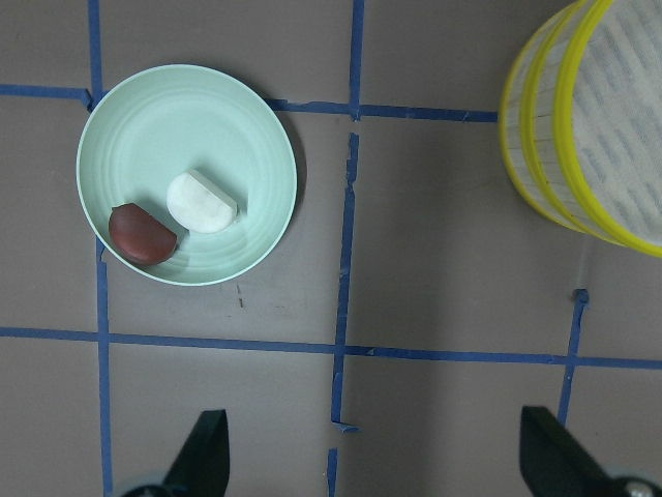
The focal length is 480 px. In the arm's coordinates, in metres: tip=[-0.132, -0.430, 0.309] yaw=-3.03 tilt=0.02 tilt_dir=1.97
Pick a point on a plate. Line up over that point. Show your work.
Plate: pixel (185, 115)
Going straight down, the gripper lands at: (346, 264)
Error right in the picture ≈ -0.148 m
Error up in the picture ≈ 0.146 m
Picture right, in the arm's axes = (cos(yaw), sin(yaw)) = (cos(-3.03), sin(-3.03)) = (-0.994, -0.111)
Picture up, in the arm's axes = (-sin(yaw), cos(yaw)) = (0.111, -0.994)
Move = error right × picture right + error up × picture up = -0.148 × (-0.994, -0.111) + 0.146 × (0.111, -0.994) = (0.163, -0.129) m
Goal = tip + move = (-0.132, -0.430) + (0.163, -0.129) = (0.031, -0.559) m
Distance to move = √(0.163² + (-0.129)²) = 0.208 m
Lined up before moving (within 0.02 m)? 0.208 ≥ 0.02, so no
